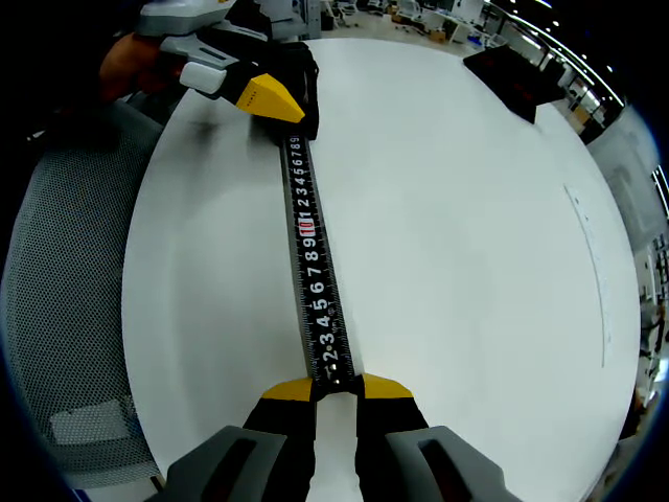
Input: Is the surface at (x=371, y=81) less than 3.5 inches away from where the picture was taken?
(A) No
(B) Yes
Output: A
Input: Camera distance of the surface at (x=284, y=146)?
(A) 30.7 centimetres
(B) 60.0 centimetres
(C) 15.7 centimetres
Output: C
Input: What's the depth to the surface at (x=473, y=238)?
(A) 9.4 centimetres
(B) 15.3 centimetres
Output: B
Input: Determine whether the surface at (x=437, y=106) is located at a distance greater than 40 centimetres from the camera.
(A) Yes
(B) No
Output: B
